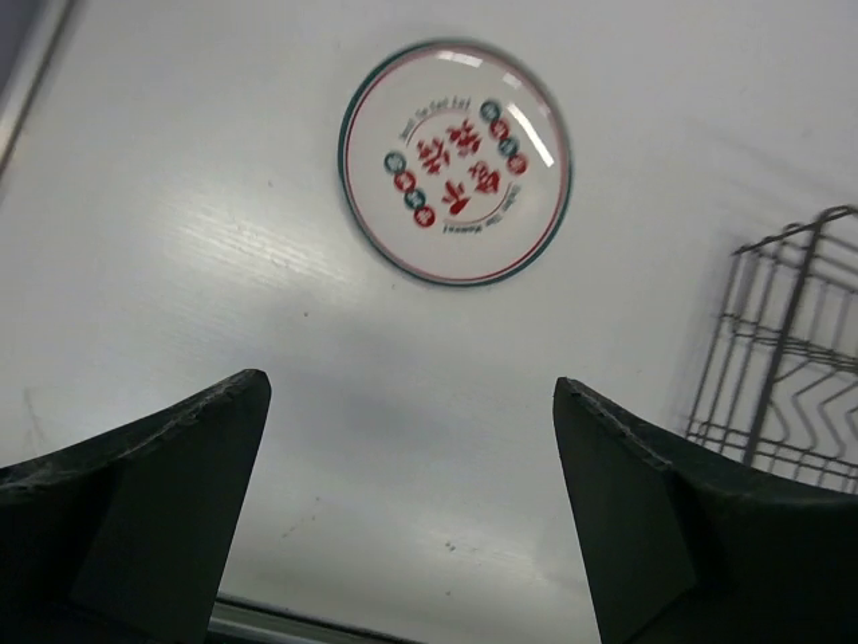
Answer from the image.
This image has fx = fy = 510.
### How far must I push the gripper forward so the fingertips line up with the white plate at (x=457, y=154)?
27.1 cm

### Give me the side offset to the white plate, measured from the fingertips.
2.8 cm right

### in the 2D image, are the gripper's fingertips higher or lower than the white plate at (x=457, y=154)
lower

